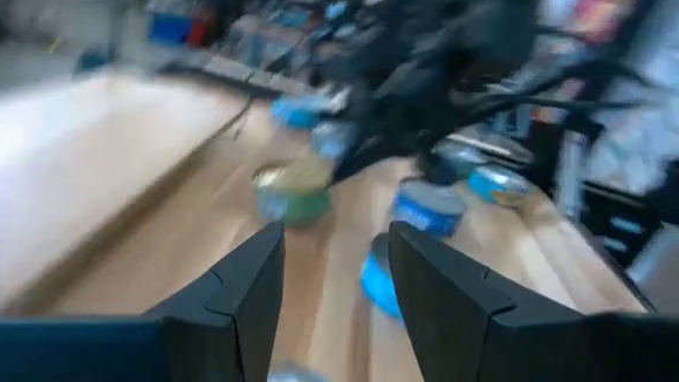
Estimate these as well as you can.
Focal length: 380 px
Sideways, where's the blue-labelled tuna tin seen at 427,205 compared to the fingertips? Compared with the fingertips, the blue-labelled tuna tin seen at 427,205 sits off to the side by 129 millimeters right.
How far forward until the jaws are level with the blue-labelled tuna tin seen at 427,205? Along the tool axis, the blue-labelled tuna tin seen at 427,205 sits beyond the tool tip by 304 millimeters.
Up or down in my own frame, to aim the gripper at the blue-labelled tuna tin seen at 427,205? In the gripper's own frame, pointing straight at the blue-labelled tuna tin seen at 427,205 requires the gripper to move down.
